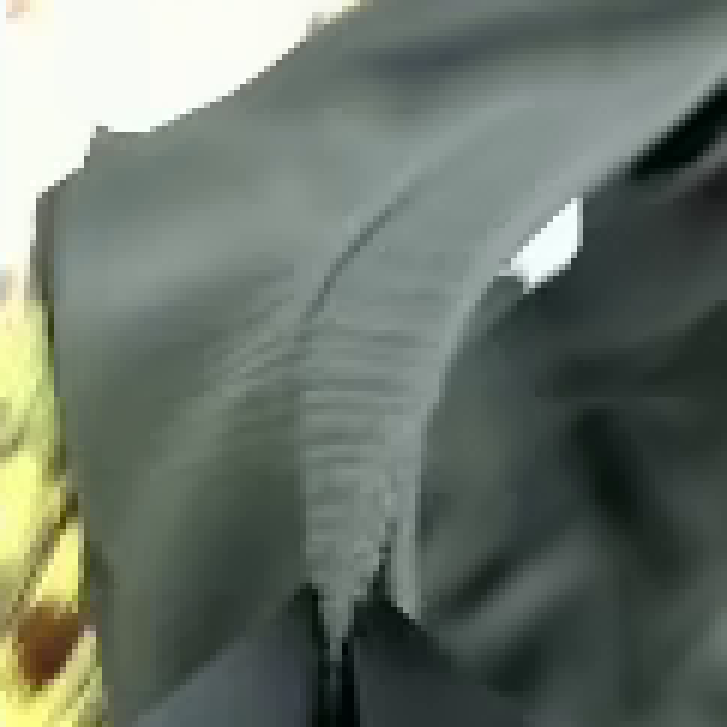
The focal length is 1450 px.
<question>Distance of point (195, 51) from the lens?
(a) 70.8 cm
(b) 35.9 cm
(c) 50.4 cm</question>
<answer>(c) 50.4 cm</answer>
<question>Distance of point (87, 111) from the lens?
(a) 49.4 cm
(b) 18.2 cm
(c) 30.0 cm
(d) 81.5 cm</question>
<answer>(a) 49.4 cm</answer>
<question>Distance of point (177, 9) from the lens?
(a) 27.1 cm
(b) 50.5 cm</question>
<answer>(b) 50.5 cm</answer>
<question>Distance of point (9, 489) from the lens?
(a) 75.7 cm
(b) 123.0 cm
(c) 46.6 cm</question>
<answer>(c) 46.6 cm</answer>
